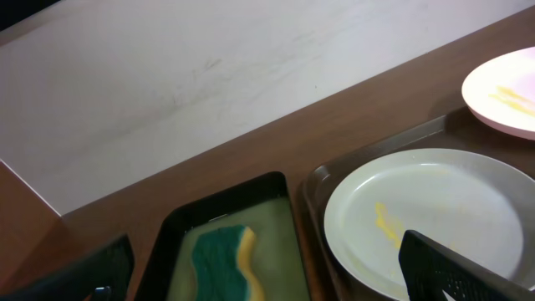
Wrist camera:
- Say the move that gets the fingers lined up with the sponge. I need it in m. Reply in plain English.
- 0.039 meters to the left and 0.158 meters down.
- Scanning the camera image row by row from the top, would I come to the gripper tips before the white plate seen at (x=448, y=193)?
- No.
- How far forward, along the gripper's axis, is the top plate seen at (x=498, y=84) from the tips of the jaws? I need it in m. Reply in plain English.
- Estimated 0.299 meters.
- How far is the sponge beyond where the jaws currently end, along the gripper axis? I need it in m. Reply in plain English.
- The sponge is 0.110 meters ahead.
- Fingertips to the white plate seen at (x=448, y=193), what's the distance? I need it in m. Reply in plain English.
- Close to 0.266 meters.
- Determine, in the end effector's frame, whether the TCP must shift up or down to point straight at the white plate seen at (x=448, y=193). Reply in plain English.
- It's down.
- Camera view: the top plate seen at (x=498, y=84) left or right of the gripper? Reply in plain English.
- Hmm, right.
